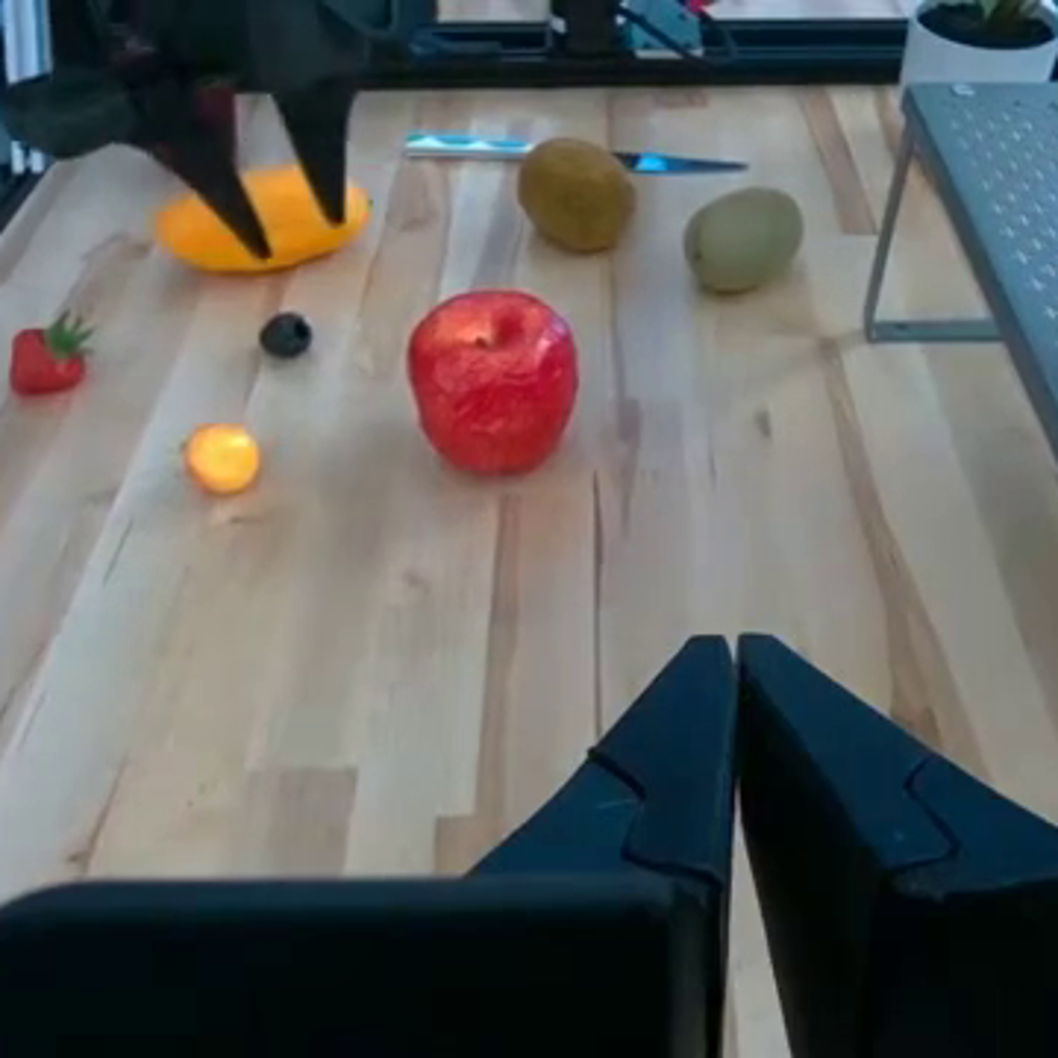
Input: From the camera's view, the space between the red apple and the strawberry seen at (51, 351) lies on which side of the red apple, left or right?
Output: left
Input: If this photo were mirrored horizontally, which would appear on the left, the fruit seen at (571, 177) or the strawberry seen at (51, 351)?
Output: the fruit
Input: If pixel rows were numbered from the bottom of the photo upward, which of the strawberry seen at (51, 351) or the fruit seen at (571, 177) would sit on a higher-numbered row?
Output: the fruit
